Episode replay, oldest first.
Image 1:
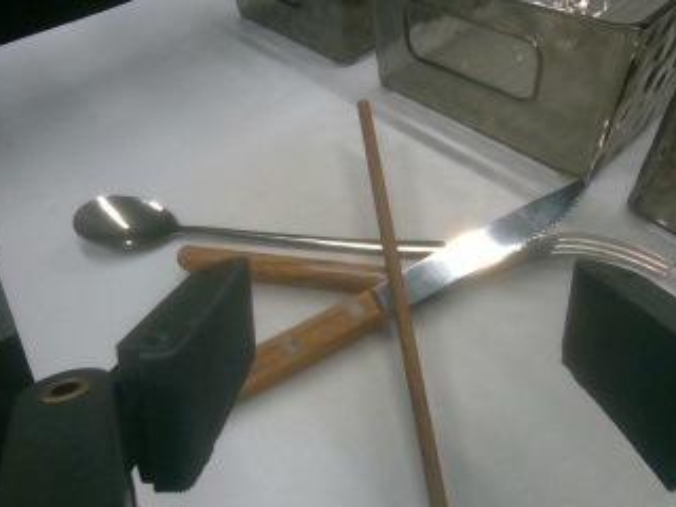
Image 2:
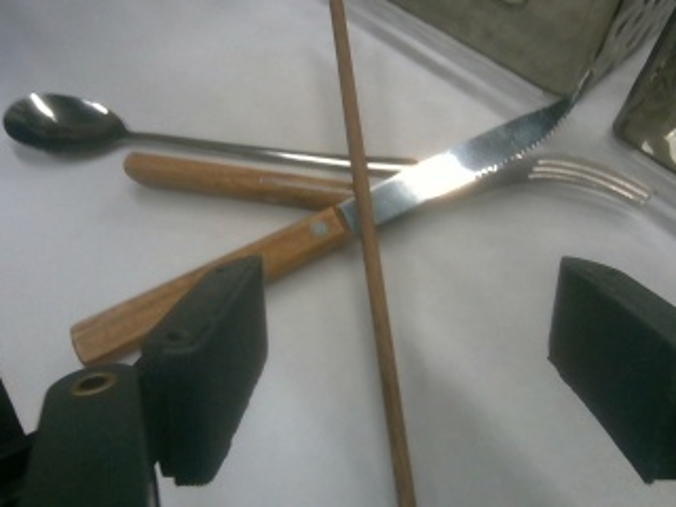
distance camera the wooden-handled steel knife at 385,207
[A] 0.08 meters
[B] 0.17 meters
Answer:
B
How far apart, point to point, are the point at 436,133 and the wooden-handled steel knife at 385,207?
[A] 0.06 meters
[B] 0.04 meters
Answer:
A
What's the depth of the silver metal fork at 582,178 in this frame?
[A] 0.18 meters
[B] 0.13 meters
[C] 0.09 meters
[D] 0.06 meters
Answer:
A
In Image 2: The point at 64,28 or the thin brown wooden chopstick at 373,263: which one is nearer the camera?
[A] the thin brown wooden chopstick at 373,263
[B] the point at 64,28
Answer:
A
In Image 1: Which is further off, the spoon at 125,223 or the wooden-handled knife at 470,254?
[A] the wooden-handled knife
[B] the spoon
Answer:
B
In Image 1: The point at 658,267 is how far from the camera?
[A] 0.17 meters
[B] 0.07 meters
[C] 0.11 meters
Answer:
A
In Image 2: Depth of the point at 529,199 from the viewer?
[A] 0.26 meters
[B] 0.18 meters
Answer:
B
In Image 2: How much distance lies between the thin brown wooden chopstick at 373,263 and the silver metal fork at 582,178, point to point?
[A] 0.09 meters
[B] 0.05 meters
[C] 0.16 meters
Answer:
A
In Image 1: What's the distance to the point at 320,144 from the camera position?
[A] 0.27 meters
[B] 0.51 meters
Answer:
A
